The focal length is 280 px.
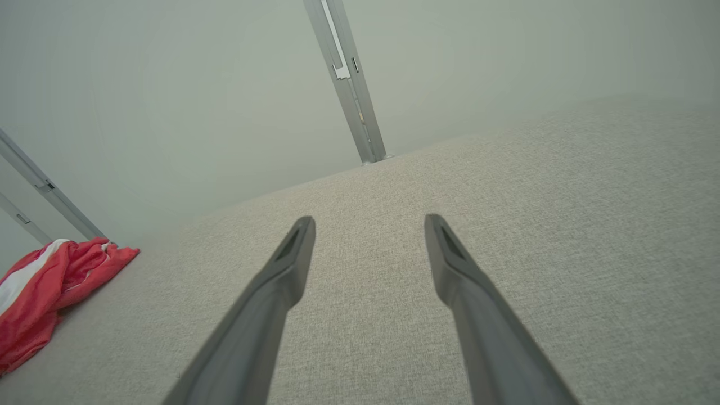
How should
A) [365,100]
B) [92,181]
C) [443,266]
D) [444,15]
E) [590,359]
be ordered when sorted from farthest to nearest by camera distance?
[92,181], [365,100], [444,15], [590,359], [443,266]

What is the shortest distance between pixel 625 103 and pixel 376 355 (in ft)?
1.628

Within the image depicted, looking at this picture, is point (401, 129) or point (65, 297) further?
point (401, 129)

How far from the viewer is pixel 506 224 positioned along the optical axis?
258 mm

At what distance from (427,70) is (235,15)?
459mm

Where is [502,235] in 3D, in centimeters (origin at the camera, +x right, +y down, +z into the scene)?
(12.9, 3.1, 24.9)

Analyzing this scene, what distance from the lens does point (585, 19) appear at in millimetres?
599

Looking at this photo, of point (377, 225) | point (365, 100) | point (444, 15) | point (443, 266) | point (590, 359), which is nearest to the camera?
point (443, 266)

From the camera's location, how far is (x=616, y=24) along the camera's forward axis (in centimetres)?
60.1

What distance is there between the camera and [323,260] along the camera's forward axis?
29.4cm

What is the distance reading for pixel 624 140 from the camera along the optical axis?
0.311m

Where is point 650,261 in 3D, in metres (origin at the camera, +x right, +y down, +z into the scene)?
(0.210, 0.043, 0.191)

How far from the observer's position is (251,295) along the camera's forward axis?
0.074m

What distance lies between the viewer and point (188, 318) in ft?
0.951

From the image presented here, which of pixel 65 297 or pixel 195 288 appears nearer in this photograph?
pixel 195 288

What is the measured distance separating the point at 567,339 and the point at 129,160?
105.6 cm

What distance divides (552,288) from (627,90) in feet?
2.639

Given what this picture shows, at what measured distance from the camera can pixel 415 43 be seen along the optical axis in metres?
0.638

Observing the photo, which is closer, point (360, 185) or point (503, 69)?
point (360, 185)

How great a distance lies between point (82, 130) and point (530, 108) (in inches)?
48.66

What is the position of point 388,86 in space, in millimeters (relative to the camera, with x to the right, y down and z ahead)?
(74, -290, 694)

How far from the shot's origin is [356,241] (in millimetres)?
302

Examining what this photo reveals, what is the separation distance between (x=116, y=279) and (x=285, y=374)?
38.2cm
